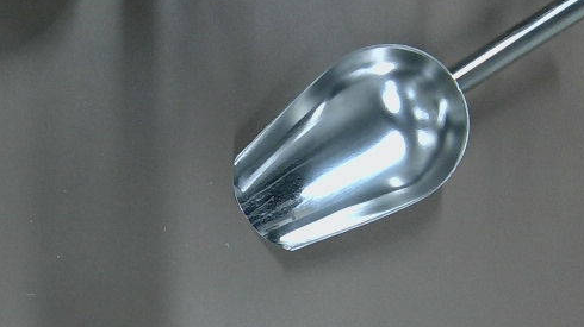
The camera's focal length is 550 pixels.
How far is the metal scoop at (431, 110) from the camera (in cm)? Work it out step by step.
Physical span ~ 8.1 cm
Endpoints: (372, 46), (464, 146)
Span in the image = sqrt((464 - 372)**2 + (146 - 46)**2) = 136 px
Depth = focal length * physical span / span in the image = 550 * 8.1 / 136 = 32.8 cm
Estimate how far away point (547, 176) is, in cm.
36.6
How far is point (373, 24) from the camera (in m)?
0.366
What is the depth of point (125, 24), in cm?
37.0
